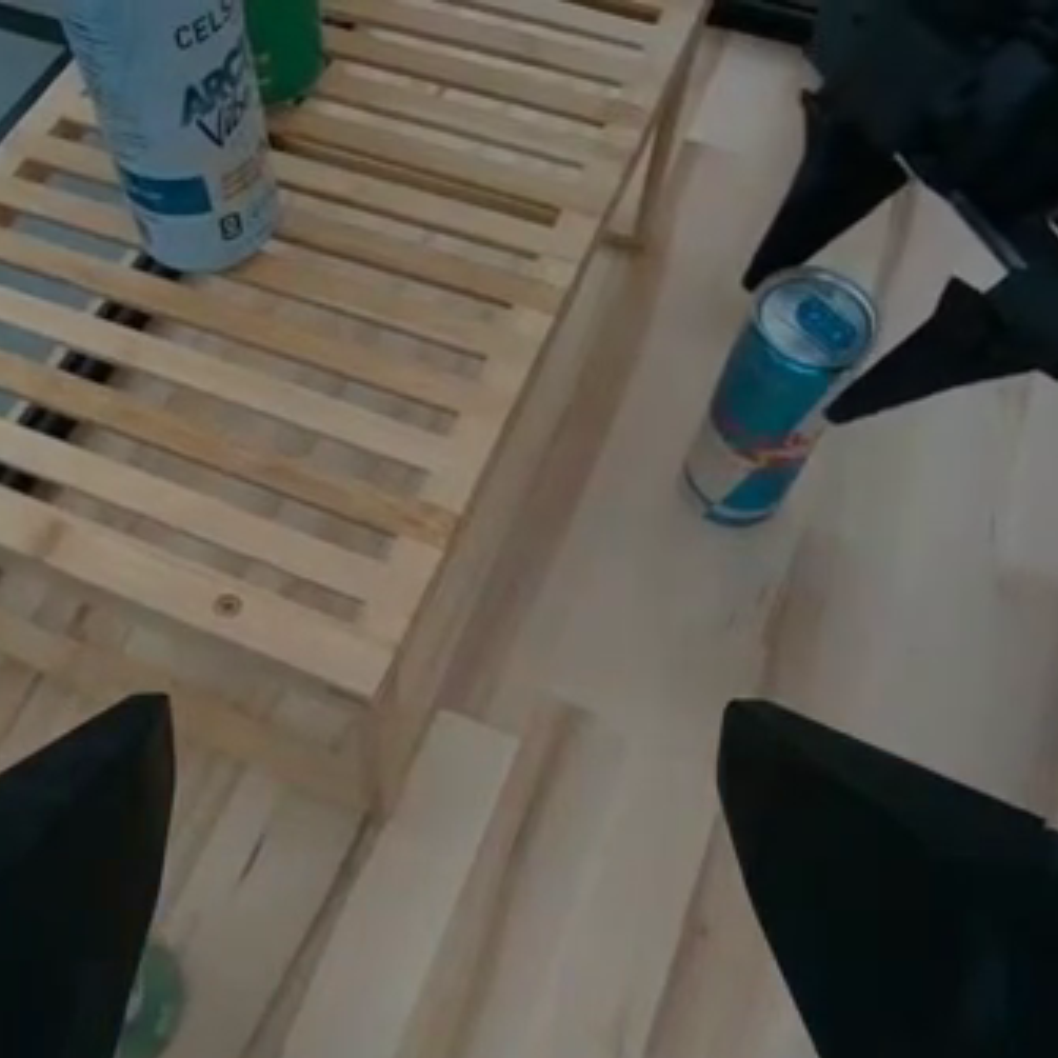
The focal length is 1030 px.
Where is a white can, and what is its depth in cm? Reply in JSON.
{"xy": [165, 61], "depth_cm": 31.5}
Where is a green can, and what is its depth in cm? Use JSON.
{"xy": [292, 58], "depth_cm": 41.8}
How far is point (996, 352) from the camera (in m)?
0.359
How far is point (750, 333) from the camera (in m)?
0.426
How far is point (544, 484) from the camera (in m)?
0.547
